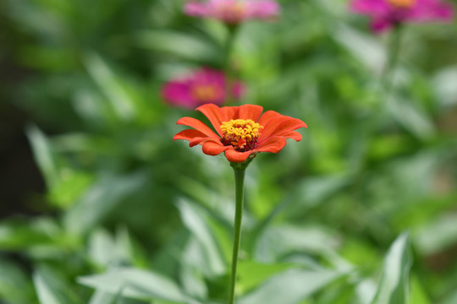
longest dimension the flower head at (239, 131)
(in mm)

That's around 59 mm.

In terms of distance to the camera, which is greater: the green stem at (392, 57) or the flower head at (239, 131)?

The green stem is deeper.

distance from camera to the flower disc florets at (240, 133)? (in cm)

Approximately 34.2 cm.

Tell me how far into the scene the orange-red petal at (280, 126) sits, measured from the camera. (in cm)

Estimated at 34.1 cm.

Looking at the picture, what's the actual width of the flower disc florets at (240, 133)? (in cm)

1.7 cm or so.

